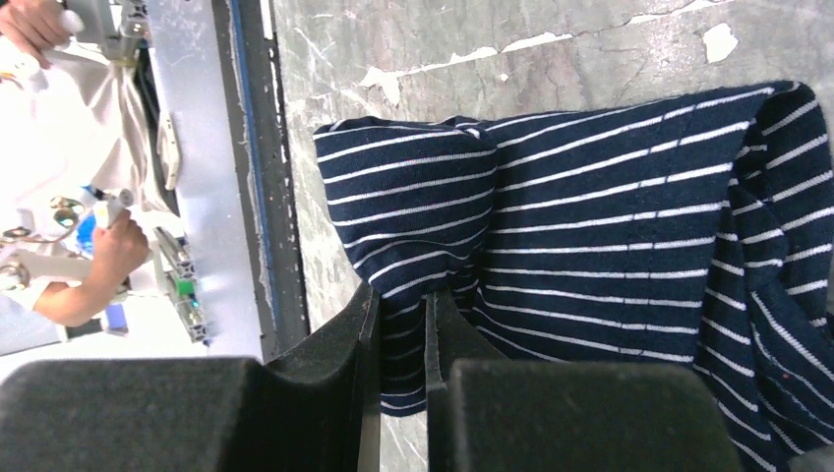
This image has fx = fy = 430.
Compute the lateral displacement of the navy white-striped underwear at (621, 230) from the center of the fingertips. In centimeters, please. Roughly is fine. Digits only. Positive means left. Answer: -5
